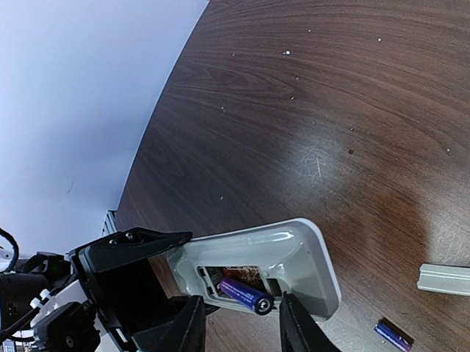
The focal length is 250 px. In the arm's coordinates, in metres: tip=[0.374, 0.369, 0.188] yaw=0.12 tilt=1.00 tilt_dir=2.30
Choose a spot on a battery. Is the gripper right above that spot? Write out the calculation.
Battery: at (260, 302)
Spot straight below the gripper: (261, 303)
Gap right in the picture ≈ -0.001 m
Gap up in the picture ≈ 0.001 m
Picture right, in the arm's axes = (cos(yaw), sin(yaw)) = (cos(0.12), sin(0.12)) = (0.993, 0.120)
Picture up, in the arm's axes = (-sin(yaw), cos(yaw)) = (-0.120, 0.993)
Move = gap right * picture right + gap up * picture up = -0.001 * (0.993, 0.120) + 0.001 * (-0.120, 0.993) = (-0.001, 0.001) m
New position = tip + move = (0.374, 0.369) + (-0.001, 0.001) = (0.373, 0.370) m
Distance to move = sqrt((-0.001)^2 + 0.001^2) = 0.001 m
Lined up (within 0.02 m)? 0.001 < 0.02, so yes
